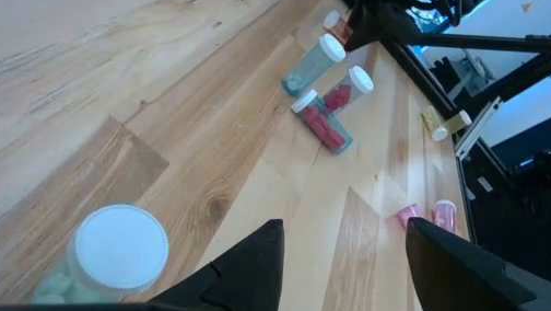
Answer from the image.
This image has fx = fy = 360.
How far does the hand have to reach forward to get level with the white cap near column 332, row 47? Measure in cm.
About 22.9 cm.
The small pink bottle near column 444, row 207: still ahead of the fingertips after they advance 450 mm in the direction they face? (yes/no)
no
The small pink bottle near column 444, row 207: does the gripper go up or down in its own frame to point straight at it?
It's down in the gripper's frame.
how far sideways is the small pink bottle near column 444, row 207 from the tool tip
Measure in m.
About 0.150 m to the right.
